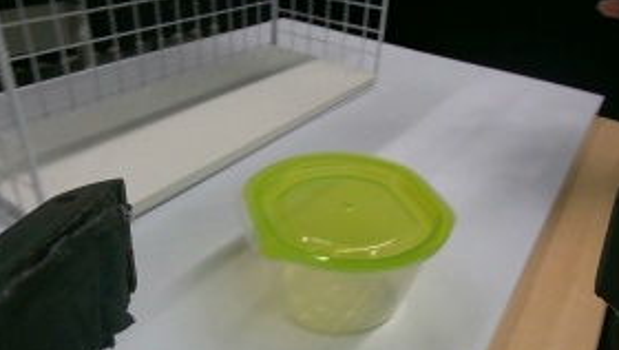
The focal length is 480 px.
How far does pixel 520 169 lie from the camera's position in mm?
421

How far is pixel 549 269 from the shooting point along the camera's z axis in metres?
0.34

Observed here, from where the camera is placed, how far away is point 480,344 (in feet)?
0.83

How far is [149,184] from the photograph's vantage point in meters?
0.34

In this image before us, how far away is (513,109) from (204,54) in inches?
14.98

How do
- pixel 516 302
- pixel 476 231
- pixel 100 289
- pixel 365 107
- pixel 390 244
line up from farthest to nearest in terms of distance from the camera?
pixel 365 107
pixel 476 231
pixel 516 302
pixel 390 244
pixel 100 289

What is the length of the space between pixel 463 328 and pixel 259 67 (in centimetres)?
38.7

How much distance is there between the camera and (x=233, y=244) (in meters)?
0.31

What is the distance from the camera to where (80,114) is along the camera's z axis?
418 mm

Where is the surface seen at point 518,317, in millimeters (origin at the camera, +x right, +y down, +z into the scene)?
(131, 89, 295)

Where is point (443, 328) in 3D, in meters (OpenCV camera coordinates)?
(0.074, 0.085, 0.262)

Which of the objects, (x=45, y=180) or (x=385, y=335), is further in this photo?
(x=45, y=180)

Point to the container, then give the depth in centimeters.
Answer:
(348, 240), 23.0 centimeters

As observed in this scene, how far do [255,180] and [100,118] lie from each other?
22.2cm

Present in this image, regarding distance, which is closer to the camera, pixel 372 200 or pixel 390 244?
pixel 390 244

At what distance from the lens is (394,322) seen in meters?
0.26

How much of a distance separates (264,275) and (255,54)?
37.3 cm

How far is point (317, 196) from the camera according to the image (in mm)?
262
